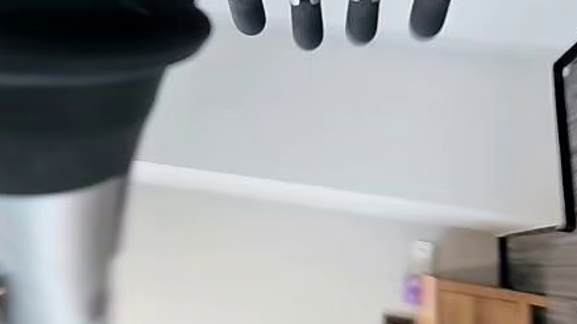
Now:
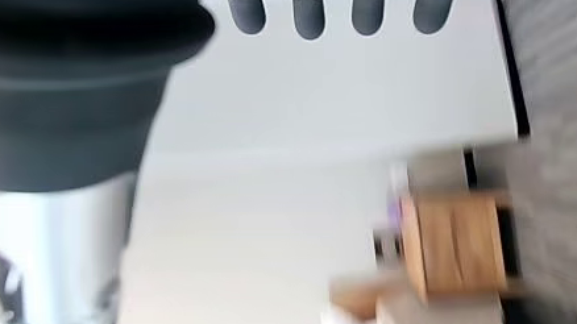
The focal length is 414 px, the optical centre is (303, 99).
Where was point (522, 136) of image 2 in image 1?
[568, 228]
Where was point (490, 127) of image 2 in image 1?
[533, 210]
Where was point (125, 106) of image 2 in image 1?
on the gripper
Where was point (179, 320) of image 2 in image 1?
out of view
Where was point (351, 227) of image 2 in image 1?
[360, 298]
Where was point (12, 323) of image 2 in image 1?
on the gripper
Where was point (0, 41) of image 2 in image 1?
on the gripper
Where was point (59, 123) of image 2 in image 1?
on the gripper
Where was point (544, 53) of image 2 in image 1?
out of view
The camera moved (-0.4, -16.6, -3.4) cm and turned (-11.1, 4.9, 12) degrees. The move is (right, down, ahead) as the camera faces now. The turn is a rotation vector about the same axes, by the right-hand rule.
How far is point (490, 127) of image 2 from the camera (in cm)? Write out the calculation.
Same point in image 1: (533, 210)
Lens distortion: small
With the camera's turn undone = (533, 210) rotated by (11.1, -4.9, -12) degrees = (493, 82)
Parallax in y = 82 - 127 = -45 px
Pixels from centre = 82 - 99 = -17 px
Depth = (focal length × move down - pixels from centre × move ahead) / parallax = (414 × (-16.6) - (-17) × (-3.4)) / (-45) = (-6872.4 - 57.8) / (-45) = -6930.2 / (-45) = 154.0 cm
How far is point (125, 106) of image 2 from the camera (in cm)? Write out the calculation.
Same point in image 1: it moves with the camera, so can't triangulate
Depth ≈ 9.1 cm
